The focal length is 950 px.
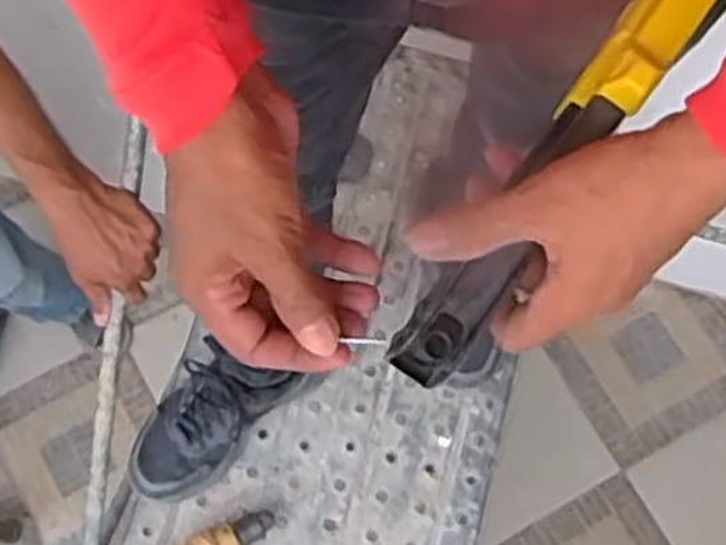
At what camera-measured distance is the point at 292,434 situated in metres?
1.183

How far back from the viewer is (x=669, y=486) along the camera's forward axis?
2090 millimetres

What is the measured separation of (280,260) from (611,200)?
0.459 ft

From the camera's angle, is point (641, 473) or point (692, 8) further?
point (641, 473)

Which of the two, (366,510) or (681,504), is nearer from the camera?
(366,510)

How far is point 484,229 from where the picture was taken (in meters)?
0.407

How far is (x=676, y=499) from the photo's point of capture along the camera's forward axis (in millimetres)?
2083

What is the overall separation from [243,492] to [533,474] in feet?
3.631

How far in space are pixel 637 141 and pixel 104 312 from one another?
718 mm

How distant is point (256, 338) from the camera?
0.423 m

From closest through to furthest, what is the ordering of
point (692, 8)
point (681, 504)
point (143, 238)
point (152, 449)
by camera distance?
point (692, 8) < point (143, 238) < point (152, 449) < point (681, 504)

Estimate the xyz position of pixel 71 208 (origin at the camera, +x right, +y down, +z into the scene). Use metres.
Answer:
(-0.279, -0.060, 0.912)

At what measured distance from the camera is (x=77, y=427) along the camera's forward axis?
2056 mm

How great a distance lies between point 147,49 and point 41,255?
1.424m

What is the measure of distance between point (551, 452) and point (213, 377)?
1.232 metres

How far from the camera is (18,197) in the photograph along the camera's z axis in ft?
7.032

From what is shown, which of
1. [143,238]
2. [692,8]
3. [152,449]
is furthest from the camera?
[152,449]

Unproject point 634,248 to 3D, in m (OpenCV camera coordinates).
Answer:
(0.112, -0.009, 0.398)

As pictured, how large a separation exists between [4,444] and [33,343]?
0.224 m

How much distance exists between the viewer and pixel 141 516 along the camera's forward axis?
1120 mm

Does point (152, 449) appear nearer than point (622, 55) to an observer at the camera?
No

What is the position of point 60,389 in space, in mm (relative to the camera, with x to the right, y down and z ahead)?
(-660, 256, 2054)

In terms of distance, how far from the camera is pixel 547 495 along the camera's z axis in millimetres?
2082
